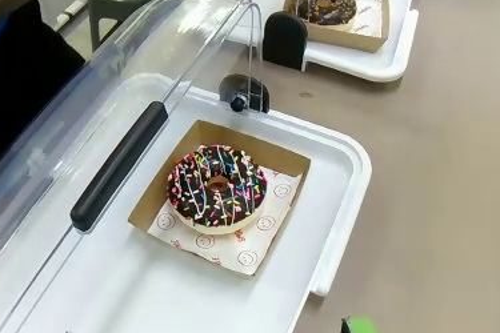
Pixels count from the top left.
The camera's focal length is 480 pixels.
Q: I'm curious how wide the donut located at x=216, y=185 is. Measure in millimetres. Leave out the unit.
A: 92
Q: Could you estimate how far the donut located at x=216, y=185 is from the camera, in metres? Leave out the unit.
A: 0.448
